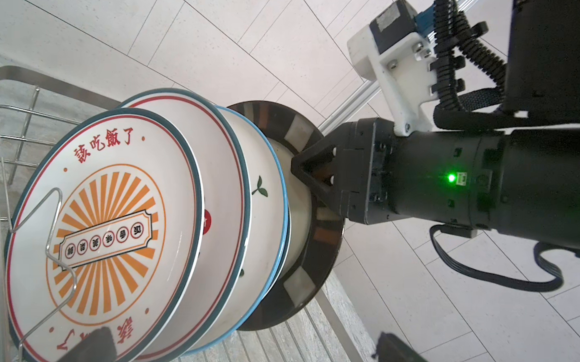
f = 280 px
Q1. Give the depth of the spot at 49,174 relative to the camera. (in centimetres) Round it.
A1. 21

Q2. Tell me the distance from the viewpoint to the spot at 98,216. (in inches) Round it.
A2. 8

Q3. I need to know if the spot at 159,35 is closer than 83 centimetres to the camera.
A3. yes

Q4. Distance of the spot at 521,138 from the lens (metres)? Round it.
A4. 0.17

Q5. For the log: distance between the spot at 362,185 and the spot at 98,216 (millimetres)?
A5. 196

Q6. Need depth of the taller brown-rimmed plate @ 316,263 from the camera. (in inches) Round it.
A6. 10

